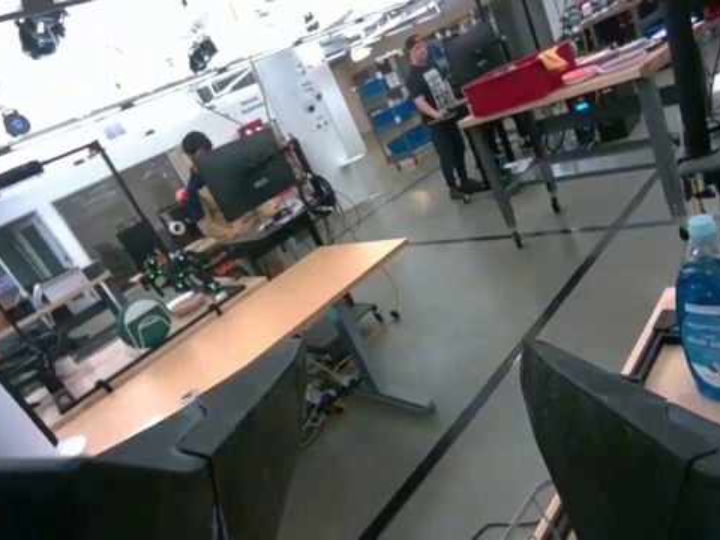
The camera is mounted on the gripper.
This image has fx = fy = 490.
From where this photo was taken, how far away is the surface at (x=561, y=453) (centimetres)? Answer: 9 centimetres from the camera.
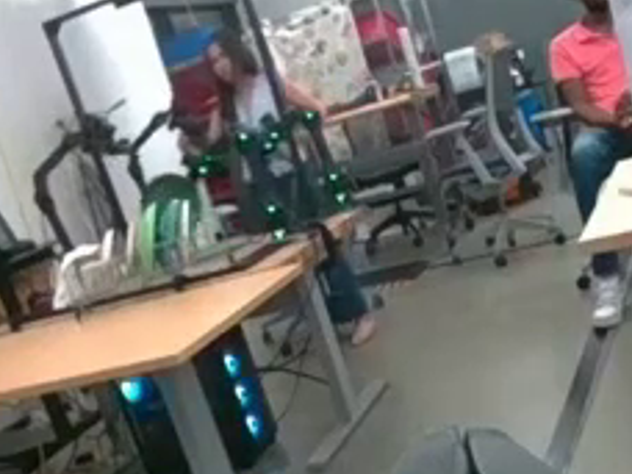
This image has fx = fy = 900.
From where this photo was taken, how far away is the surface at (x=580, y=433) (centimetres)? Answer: 253 centimetres from the camera.
